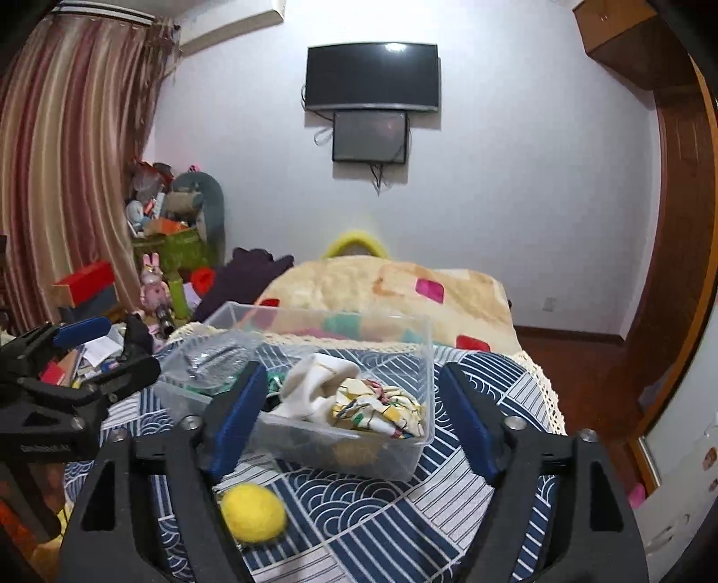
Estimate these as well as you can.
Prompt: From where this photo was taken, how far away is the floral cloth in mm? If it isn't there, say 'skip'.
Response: 160 millimetres, roughly.

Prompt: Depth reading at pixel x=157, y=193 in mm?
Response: That's 1483 millimetres.

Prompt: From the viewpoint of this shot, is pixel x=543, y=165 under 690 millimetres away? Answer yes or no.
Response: No.

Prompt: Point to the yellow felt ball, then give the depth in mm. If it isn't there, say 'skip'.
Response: x=254, y=513, 138 millimetres

